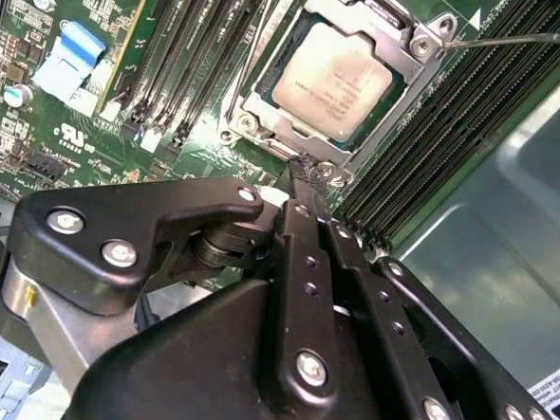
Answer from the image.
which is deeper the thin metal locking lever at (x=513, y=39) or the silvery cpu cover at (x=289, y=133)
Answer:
The silvery cpu cover.
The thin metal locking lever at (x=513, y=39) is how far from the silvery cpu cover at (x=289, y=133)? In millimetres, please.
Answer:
92mm.
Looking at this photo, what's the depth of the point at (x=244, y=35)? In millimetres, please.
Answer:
160mm.
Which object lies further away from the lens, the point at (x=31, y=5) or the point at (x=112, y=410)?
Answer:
The point at (x=31, y=5).
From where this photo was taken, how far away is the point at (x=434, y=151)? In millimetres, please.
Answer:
191mm.
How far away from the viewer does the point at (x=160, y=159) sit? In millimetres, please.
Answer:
191mm.
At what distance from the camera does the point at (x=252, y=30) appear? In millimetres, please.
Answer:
160mm.
